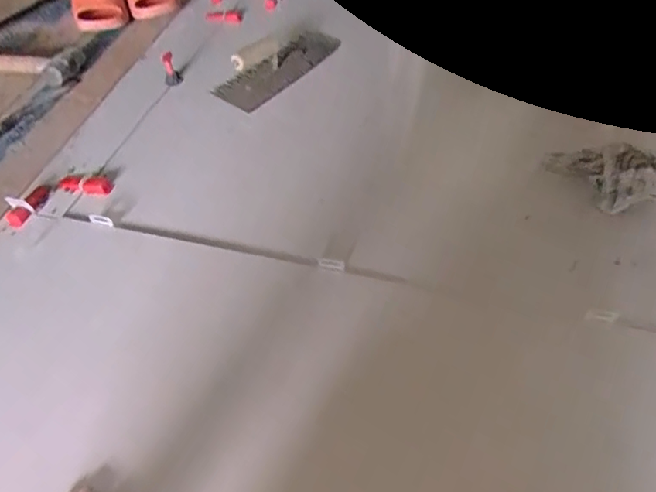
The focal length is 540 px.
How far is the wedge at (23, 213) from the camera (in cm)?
81.4
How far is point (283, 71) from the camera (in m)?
1.02
